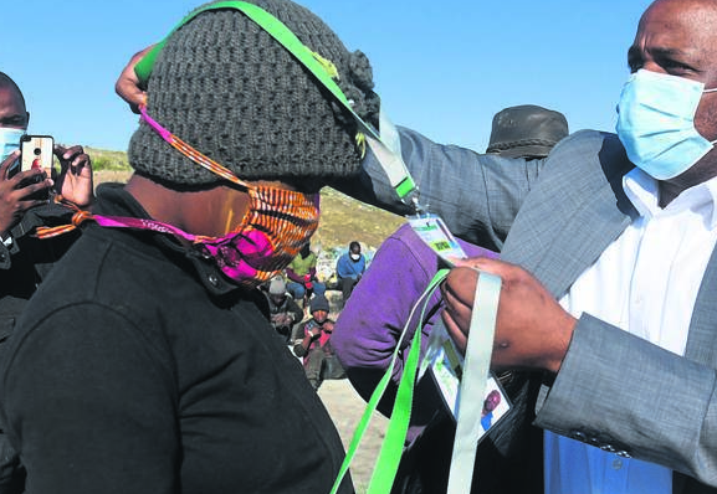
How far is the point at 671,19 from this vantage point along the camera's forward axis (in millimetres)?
2083

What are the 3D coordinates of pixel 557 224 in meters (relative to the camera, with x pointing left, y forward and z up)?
(-0.50, 2.13, 0.06)

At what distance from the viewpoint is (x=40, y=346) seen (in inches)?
53.4

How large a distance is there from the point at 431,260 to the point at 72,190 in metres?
1.62

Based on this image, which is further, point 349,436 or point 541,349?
point 349,436

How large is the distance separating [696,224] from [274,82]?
114 centimetres

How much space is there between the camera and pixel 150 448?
136cm

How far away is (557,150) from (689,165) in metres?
0.38

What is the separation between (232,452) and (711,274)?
1.08 m

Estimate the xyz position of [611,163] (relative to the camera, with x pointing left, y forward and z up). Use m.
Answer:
(-0.71, 2.33, 0.23)

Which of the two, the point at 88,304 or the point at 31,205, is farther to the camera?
the point at 31,205

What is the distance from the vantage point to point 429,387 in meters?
2.53

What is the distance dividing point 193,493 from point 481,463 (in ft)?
3.70

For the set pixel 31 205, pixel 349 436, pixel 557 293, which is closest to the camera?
pixel 557 293

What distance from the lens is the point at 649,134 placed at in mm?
2138

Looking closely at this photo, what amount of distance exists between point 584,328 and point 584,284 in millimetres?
593

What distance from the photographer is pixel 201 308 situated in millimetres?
1546

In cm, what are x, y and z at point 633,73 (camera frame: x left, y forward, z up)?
(-74, 223, 47)

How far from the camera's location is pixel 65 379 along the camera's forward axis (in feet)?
4.35

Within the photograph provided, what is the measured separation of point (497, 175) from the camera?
234 cm

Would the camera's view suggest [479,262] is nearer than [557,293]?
Yes

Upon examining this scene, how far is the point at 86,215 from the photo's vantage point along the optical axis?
166 cm

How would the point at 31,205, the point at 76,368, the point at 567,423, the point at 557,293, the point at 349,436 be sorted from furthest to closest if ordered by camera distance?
the point at 349,436
the point at 31,205
the point at 557,293
the point at 567,423
the point at 76,368
